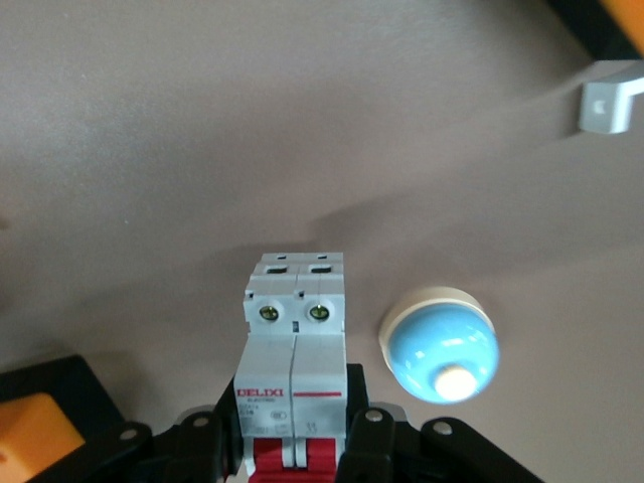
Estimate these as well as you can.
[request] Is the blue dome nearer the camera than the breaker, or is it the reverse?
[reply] the breaker
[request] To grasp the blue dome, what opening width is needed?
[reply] 6.0 centimetres
